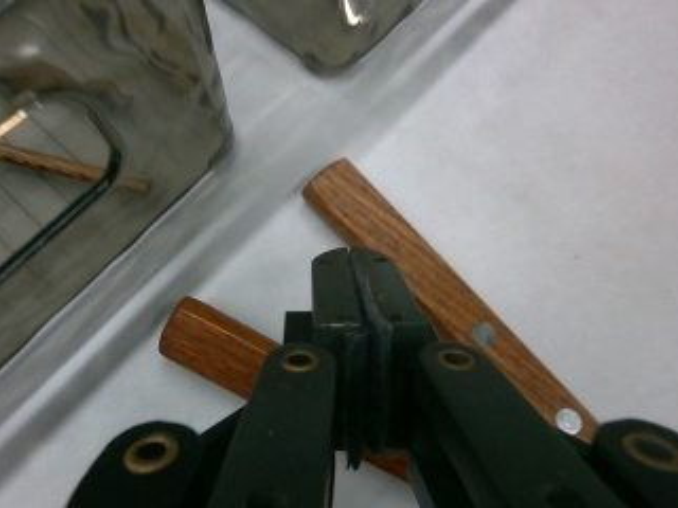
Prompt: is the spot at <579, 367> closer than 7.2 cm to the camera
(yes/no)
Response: No.

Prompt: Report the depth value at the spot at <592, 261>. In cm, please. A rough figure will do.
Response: 14 cm.

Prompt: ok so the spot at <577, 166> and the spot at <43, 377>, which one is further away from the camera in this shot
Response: The spot at <577, 166>.

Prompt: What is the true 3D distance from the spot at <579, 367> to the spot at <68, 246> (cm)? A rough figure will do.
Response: 13 cm.

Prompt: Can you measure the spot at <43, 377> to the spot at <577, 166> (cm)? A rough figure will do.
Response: 17 cm.

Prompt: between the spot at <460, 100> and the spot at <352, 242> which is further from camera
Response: The spot at <460, 100>.

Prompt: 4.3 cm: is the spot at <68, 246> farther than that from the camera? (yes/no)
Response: Yes.

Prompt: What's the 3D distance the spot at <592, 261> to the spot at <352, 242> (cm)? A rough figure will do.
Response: 7 cm.

